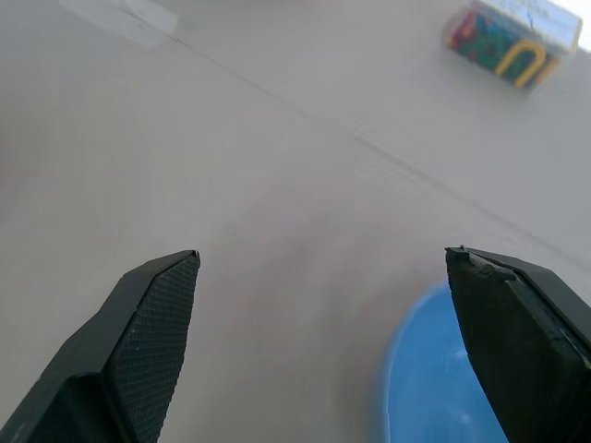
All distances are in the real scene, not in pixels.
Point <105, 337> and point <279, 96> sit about 10.6 inches from each other.
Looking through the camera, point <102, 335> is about 2.4 inches away.
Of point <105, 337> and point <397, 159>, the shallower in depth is point <105, 337>.
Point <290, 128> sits 11.1 inches from the camera.
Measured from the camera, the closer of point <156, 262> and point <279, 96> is point <156, 262>.
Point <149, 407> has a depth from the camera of 2.7 inches.
